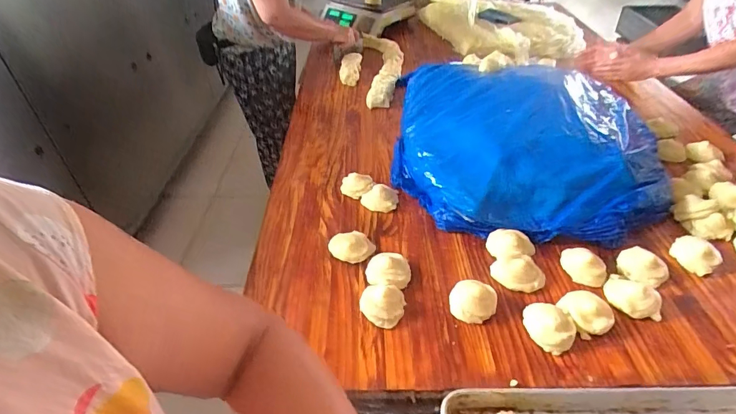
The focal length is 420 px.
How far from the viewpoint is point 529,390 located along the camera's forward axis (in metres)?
0.590

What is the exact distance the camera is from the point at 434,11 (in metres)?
1.901

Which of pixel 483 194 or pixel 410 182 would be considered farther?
pixel 410 182

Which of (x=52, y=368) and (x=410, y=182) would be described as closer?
(x=52, y=368)

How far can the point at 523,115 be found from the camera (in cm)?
98.0

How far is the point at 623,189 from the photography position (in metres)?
0.844

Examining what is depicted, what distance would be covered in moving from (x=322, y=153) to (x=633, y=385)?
0.851m

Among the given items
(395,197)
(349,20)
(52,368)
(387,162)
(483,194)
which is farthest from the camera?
(349,20)

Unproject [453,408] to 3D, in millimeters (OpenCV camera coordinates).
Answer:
(122, 289, 599)

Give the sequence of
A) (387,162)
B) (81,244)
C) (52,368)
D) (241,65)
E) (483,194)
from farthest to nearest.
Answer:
(241,65), (387,162), (483,194), (81,244), (52,368)

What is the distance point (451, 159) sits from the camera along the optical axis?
36.53 inches

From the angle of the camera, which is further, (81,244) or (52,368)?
(81,244)

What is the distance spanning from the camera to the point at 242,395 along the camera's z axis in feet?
1.019

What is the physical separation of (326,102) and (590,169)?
0.755 m

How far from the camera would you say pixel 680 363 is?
25.65 inches

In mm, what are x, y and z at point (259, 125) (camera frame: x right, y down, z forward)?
(-431, -326, 1659)

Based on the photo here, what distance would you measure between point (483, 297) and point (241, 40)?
1157mm

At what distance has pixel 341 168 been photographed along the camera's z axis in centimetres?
105.0

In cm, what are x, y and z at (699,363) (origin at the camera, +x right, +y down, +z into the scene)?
(51.2, 24.2, 64.4)

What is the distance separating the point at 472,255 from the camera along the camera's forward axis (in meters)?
0.839

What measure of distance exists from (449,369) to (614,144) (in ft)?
2.051

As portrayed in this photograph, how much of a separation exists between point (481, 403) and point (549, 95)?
2.590 ft

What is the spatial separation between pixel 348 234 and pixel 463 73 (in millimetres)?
642
